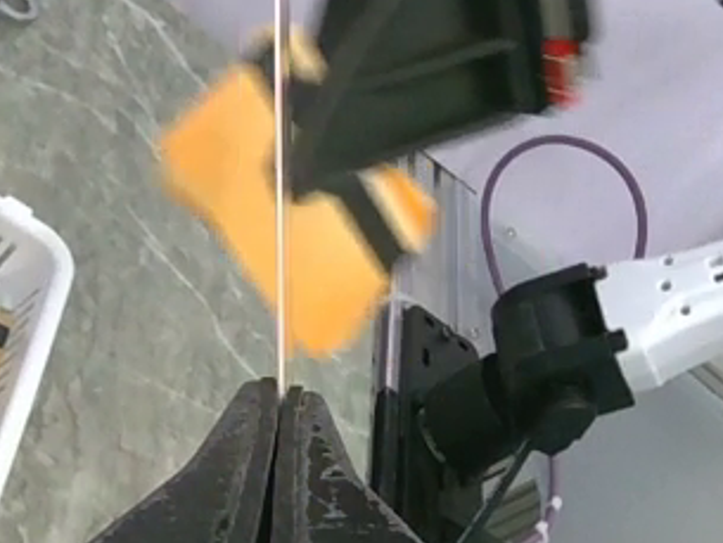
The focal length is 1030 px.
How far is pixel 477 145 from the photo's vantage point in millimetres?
867

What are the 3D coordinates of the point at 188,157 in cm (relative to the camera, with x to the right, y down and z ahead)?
(-4.5, -3.0, 26.6)

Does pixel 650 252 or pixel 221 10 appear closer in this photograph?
pixel 221 10

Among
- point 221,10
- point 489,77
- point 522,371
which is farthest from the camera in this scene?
point 221,10

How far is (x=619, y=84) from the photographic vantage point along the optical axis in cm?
81.2

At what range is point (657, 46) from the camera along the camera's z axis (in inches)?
30.97

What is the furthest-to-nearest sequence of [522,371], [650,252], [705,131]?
1. [650,252]
2. [705,131]
3. [522,371]

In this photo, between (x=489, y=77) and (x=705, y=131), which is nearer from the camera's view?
(x=489, y=77)

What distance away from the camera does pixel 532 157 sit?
87.4cm

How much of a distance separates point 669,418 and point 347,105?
751 millimetres

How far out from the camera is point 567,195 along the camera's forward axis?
89.7 centimetres

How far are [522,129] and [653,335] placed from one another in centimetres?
32.9

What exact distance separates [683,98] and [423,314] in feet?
0.93

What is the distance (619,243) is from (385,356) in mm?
333

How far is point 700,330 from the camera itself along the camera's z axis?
56.2cm

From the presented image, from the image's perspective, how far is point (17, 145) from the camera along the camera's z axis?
1.805ft

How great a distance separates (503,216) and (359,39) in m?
0.65

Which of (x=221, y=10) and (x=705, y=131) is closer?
(x=221, y=10)

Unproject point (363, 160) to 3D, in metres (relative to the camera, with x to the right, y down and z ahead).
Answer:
(0.001, -0.032, 0.294)

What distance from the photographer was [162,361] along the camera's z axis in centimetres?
54.1

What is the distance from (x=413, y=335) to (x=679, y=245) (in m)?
0.34

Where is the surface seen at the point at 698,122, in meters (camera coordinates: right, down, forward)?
(0.270, -0.120, 0.833)

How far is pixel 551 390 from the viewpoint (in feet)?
1.90
